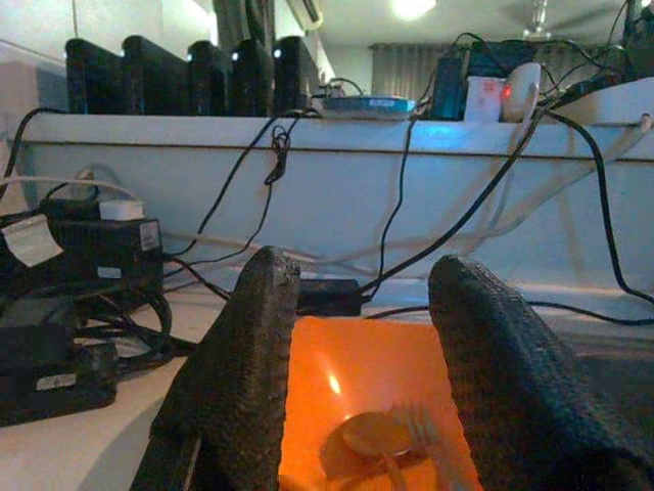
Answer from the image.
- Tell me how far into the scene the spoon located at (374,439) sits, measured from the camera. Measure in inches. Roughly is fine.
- Its depth is about 10 inches.
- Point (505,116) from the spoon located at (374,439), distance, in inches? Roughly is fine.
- Just about 17 inches.
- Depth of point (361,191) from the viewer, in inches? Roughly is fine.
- 21 inches, roughly.
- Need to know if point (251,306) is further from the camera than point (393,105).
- No
